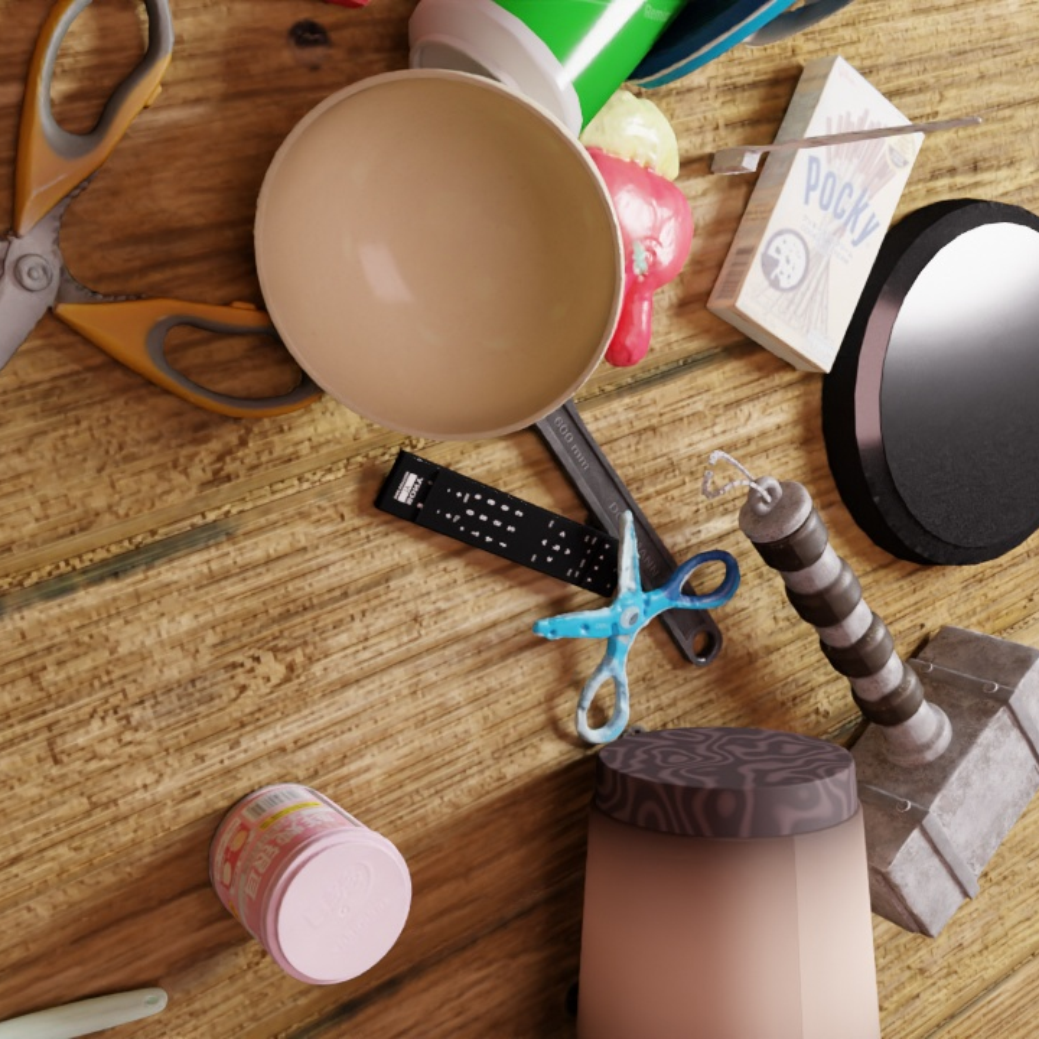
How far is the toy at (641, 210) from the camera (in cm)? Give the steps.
Edges: (616, 91), (646, 353)
Actual size parallel to the image plane ≈ 12.8 cm
Apparent size = √((646 - 616)² + (353 - 91)²) = 264 px
Focal length ≈ 1320 px
Depth = focal length × actual size / apparent size = 1320 × 12.8 / 264 = 64.0 cm
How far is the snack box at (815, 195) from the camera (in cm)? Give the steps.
Edges: (872, 84), (763, 347)
Actual size parallel to the image plane ≈ 15.6 cm
Apparent size = √((872 - 763)² + (347 - 84)²) = 285 px
Depth = focal length × actual size / apparent size = 1320 × 15.6 / 285 = 72.3 cm
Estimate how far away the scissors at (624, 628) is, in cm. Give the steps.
Edges: (726, 551), (577, 735)
Actual size parallel to the image plane ≈ 12.3 cm
Apparent size = √((726 - 577)² + (735 - 551)²) = 237 px
Depth = focal length × actual size / apparent size = 1320 × 12.3 / 237 = 68.5 cm
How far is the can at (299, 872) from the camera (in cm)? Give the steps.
Edges: (235, 803), (386, 954)
Actual size parallel to the image plane ≈ 9.4 cm
Apparent size = √((386 - 235)² + (954 - 803)²) = 214 px
Depth = focal length × actual size / apparent size = 1320 × 9.4 / 214 = 58.0 cm
